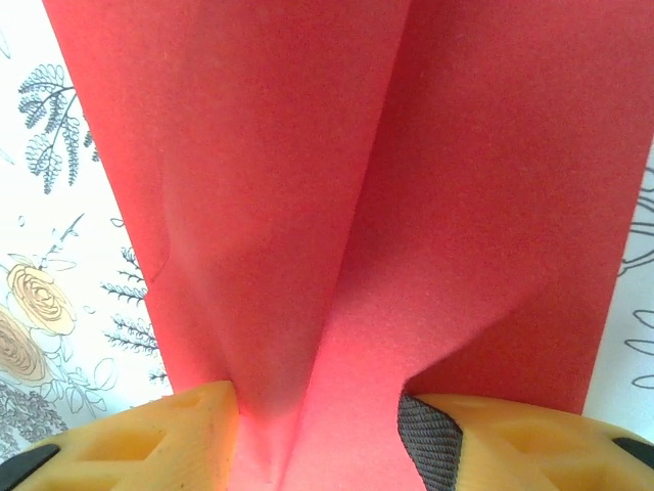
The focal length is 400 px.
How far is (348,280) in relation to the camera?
0.078 meters

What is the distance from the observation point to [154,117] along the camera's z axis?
0.250 ft

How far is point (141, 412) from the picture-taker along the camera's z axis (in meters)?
0.073

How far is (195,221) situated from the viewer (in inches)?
3.16

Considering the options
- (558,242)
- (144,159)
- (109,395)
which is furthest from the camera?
(109,395)

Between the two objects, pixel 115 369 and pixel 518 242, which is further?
pixel 115 369

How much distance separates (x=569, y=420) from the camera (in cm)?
6.8

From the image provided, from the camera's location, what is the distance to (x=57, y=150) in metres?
0.091

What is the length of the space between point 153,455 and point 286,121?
56 mm

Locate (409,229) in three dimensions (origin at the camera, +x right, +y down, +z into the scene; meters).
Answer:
(0.014, -0.003, 0.069)

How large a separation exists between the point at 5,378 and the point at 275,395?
13.5 centimetres

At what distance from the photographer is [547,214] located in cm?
6.1

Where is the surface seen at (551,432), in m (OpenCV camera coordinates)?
(0.038, 0.032, 0.068)

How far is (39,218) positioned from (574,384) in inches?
5.09

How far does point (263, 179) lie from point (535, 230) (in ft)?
0.152

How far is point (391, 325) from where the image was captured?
0.079 m

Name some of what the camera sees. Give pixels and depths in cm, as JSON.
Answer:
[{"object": "paper", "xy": [358, 184], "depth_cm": 6.8}]

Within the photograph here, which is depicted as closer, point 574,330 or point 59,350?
point 574,330
